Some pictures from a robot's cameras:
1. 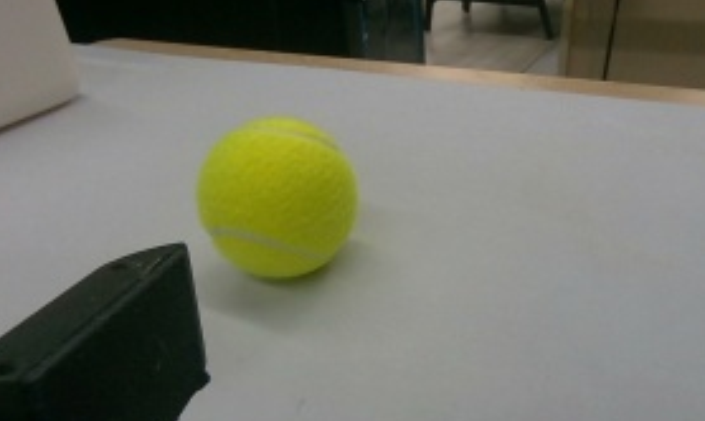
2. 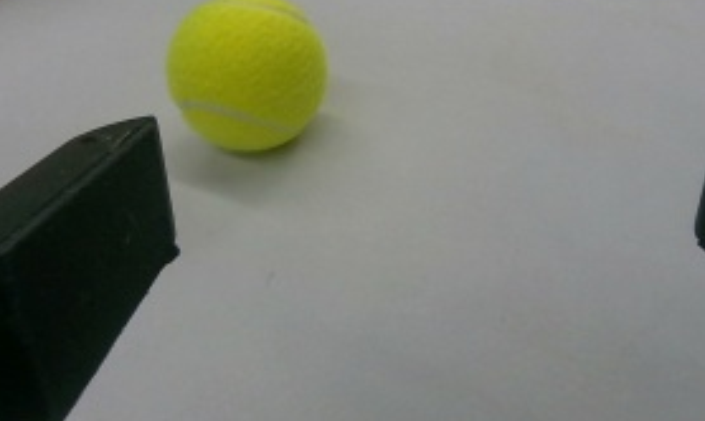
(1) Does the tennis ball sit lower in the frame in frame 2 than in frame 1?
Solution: no
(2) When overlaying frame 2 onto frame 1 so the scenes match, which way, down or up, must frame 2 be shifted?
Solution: down
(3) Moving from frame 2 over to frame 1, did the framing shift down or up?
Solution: up
